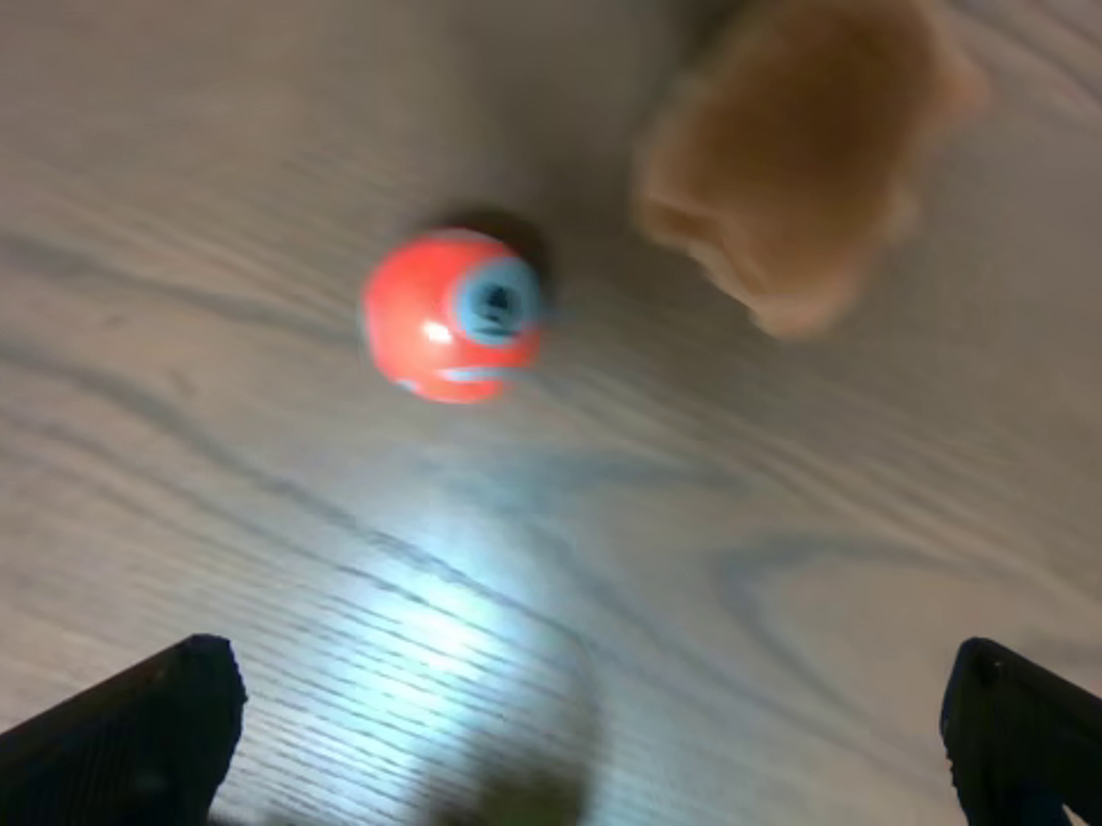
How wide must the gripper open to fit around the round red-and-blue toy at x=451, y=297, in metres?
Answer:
0.06 metres
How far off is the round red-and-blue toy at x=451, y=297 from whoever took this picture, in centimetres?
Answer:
23 centimetres
